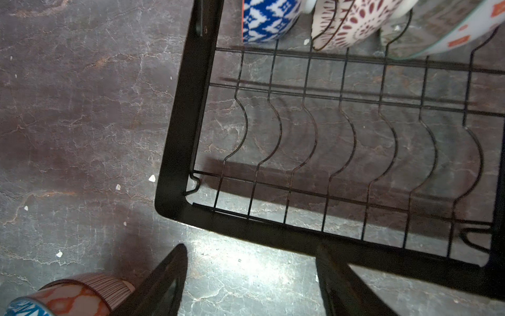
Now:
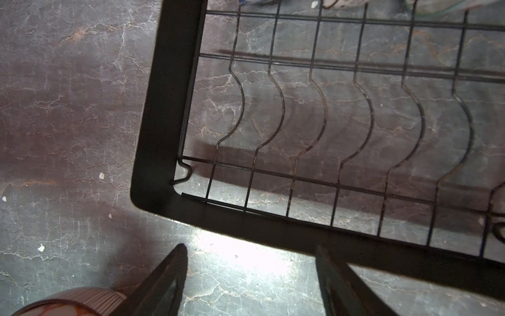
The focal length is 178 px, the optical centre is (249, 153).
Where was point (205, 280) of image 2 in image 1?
[211, 282]
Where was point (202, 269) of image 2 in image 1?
[209, 272]
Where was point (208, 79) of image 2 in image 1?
[216, 103]
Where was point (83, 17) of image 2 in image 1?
[105, 47]
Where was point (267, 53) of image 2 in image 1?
[267, 81]
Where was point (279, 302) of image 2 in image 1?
[278, 302]
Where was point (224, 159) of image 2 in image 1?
[229, 172]
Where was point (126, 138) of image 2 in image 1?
[142, 153]
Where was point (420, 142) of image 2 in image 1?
[396, 159]
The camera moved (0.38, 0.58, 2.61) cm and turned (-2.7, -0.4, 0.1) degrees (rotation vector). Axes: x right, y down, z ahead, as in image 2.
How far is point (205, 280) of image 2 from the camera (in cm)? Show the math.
Match in image 1: (211, 282)
Lens distortion: small, but non-square pixels can throw off triangulation
Estimated depth ≈ 18.4 cm
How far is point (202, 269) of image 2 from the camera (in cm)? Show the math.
Match in image 1: (209, 272)
Lens distortion: small, but non-square pixels can throw off triangulation
Estimated depth ≈ 18.4 cm
